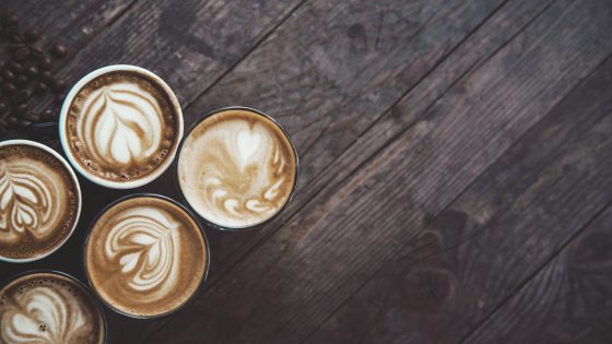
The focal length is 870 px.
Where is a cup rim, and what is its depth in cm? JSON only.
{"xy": [154, 316], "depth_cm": 60.4}
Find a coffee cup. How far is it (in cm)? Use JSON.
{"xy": [145, 256], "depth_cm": 60.7}
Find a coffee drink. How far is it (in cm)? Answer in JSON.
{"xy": [120, 126], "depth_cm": 60.2}
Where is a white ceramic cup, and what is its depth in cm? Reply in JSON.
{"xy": [96, 177], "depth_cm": 59.5}
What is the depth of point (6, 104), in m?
0.641
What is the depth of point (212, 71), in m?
0.659
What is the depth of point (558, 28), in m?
0.683
